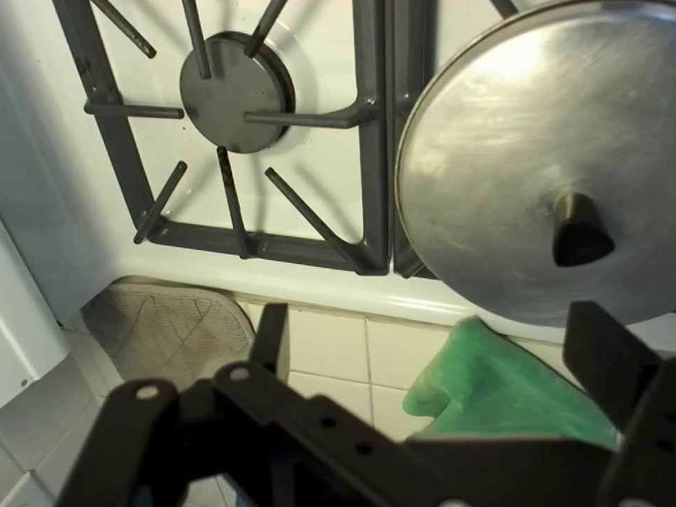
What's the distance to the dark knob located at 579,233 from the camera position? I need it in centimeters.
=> 20.1 cm or so.
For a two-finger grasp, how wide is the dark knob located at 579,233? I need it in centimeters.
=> roughly 2.0 cm
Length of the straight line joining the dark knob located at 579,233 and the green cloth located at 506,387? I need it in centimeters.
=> About 24.2 cm.
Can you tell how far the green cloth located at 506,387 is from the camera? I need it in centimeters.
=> I'd say 41.0 cm.
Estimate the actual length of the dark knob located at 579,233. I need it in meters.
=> Roughly 0.029 m.
